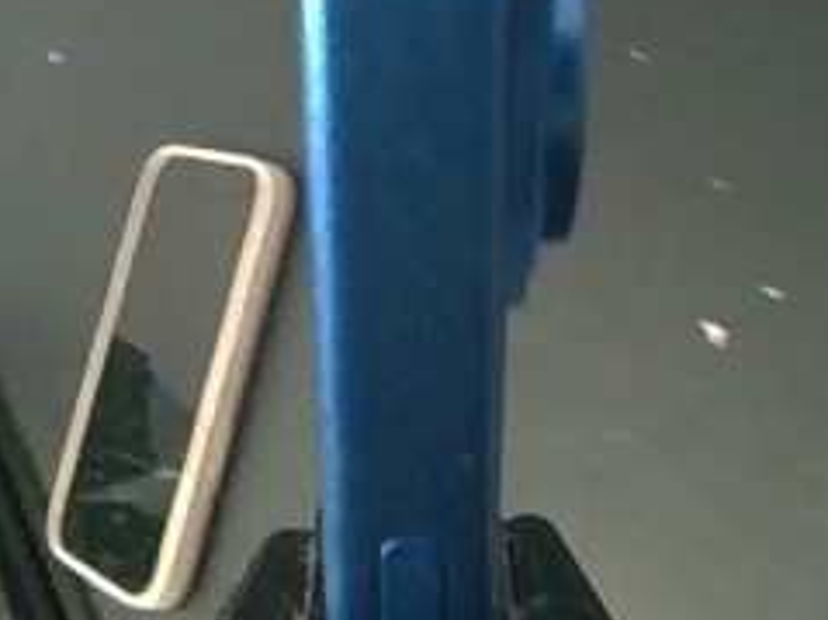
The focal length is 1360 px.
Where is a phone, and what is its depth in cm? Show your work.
Pixel: (209, 216)
Endpoints: (107, 592), (227, 154)
Size in the image = √((227 - 107)² + (592 - 154)²) = 454 px
Real size ≈ 15.2 cm
Distance = focal length × real size / size in the image = 1360 × 15.2 / 454 = 45.5 cm
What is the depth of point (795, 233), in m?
0.318
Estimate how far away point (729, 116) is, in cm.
34.0
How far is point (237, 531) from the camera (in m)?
0.431
